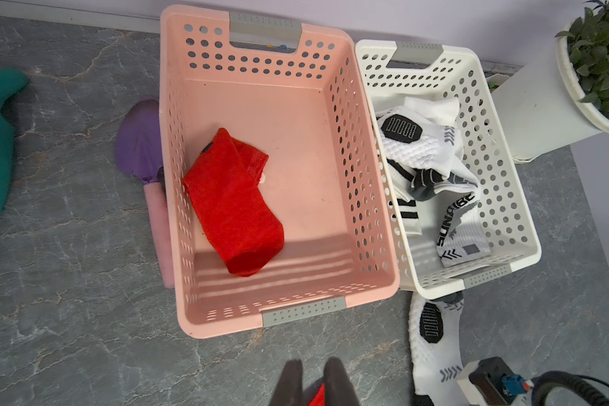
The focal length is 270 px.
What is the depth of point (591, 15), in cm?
35.4
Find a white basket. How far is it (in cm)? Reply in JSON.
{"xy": [452, 74], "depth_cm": 41.4}
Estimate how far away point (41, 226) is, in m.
0.265
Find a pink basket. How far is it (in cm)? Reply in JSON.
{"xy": [287, 101], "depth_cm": 37.2}
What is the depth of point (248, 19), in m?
0.289
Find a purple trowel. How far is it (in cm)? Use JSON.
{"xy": [139, 138], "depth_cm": 28.9}
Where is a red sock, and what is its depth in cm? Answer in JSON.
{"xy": [242, 227], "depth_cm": 29.6}
